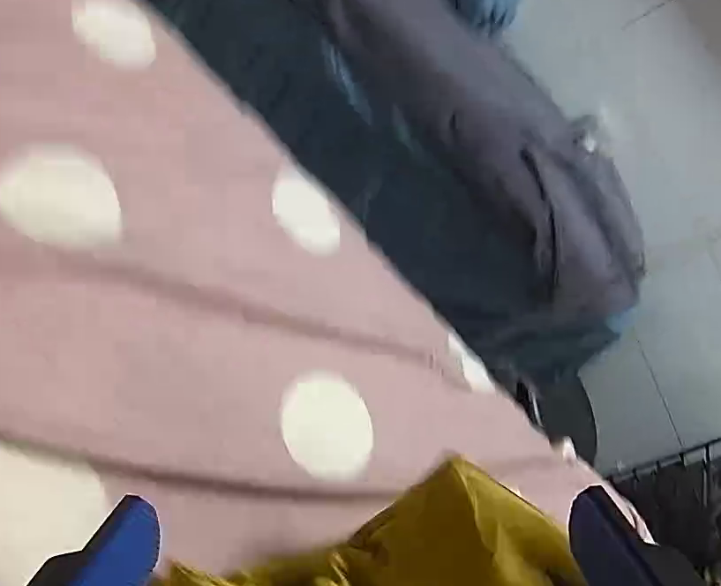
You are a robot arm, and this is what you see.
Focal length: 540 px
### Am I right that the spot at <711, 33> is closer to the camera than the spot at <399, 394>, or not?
no

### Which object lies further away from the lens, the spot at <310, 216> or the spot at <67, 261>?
It's the spot at <310, 216>.

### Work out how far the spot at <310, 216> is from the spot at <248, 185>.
Around 2.2 inches, point to point.

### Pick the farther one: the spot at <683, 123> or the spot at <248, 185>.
The spot at <683, 123>, by depth.

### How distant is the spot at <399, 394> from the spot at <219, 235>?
I'd say 6.4 inches.

